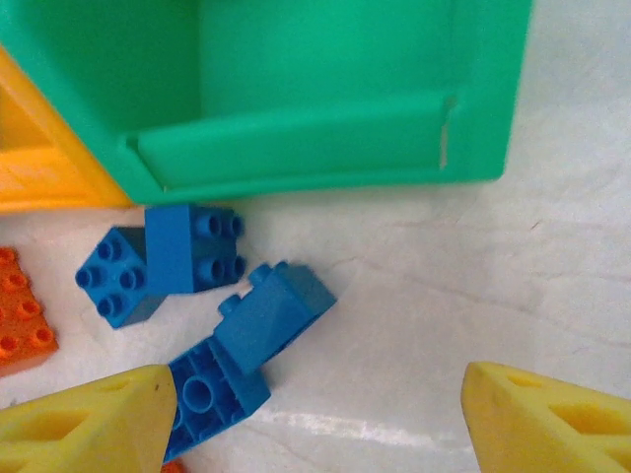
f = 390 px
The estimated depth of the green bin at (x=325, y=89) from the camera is 14.6 cm.
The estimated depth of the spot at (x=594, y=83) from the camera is 12.1 cm.
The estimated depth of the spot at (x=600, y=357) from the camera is 12.0 cm.
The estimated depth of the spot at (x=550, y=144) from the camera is 12.5 cm.
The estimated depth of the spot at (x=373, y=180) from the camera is 11.1 cm.
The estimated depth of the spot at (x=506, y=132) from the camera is 9.2 cm.
